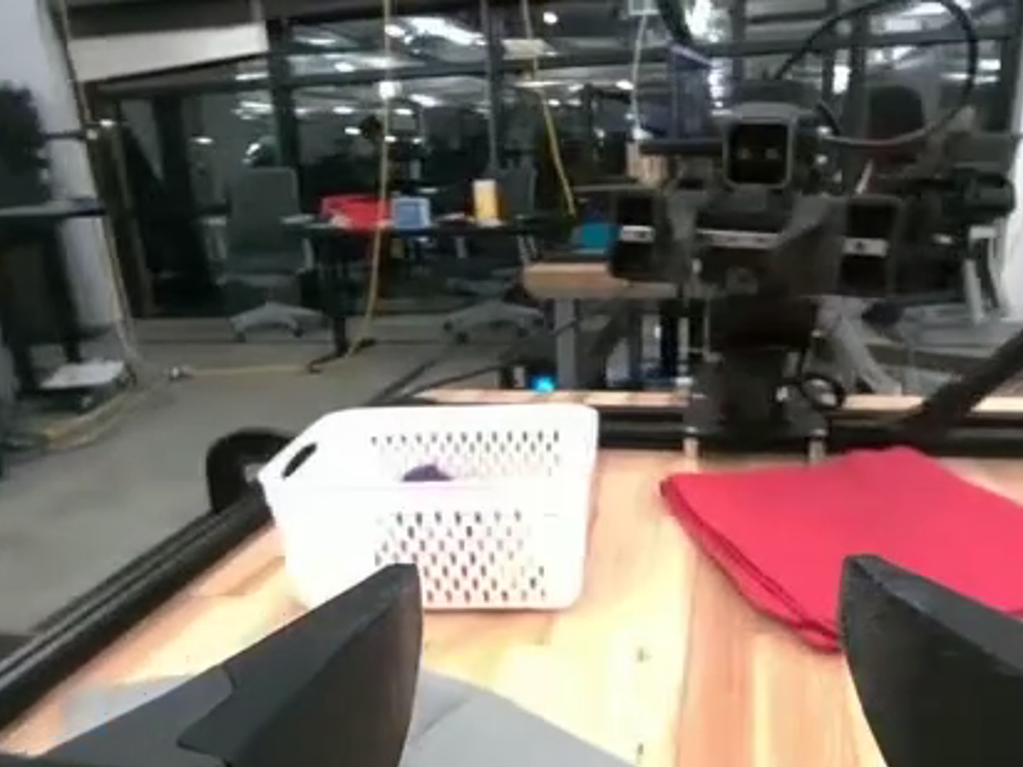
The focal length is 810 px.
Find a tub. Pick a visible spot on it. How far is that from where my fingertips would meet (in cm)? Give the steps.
Where the fingertips would meet: pixel (626, 595), depth ≈ 11.0 cm
Tub: pixel (445, 507), depth ≈ 44.3 cm
Forward = object depth - fingertip depth = 44.3 - 11.0 = 33.3 cm
Right of the fingertips ≈ -6.9 cm
Down from the fingertips ≈ 1.0 cm
Distance = sqrt(forward^2 + right^2 + down^2) = sqrt(33.3^2 + (-6.9)^2 + 1.0^2) = 34.0 cm
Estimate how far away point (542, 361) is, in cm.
270.8
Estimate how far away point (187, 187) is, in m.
5.15
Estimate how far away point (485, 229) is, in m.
4.16
